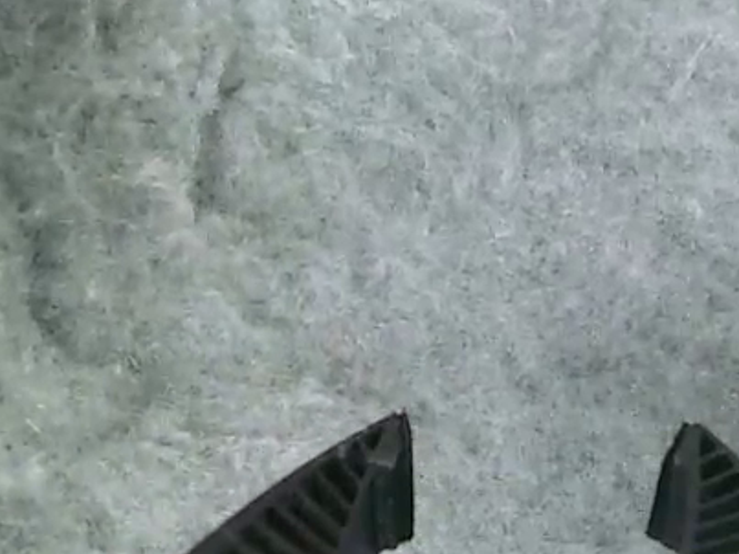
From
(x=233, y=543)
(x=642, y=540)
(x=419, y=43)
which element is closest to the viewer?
(x=233, y=543)

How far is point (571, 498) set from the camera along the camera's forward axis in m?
0.18

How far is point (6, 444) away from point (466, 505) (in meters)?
0.11

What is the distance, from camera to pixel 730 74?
19.4 centimetres

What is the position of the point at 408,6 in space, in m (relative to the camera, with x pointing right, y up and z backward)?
(0.010, 0.067, -0.209)

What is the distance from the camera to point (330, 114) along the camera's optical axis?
20.8 cm

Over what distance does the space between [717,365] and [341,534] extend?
11.6cm

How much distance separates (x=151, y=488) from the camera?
199 mm

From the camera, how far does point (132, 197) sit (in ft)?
0.69

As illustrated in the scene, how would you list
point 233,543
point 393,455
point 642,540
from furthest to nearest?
point 642,540
point 393,455
point 233,543

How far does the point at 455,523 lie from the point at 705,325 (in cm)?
7.4

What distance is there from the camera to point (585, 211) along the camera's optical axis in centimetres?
19.4

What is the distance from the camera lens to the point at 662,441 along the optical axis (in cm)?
18.3

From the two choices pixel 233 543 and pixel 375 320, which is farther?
pixel 375 320

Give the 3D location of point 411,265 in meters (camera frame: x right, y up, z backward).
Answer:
(0.010, 0.003, -0.199)

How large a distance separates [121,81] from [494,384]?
11.9 centimetres

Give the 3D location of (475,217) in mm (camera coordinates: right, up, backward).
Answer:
(26, 14, -198)

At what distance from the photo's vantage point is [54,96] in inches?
8.63

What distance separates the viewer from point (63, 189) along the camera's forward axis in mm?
214

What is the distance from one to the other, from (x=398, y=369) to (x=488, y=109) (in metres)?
0.07

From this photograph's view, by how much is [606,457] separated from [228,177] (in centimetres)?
11.3

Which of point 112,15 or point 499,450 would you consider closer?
point 499,450

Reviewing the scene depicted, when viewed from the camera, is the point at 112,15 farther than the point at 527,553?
Yes
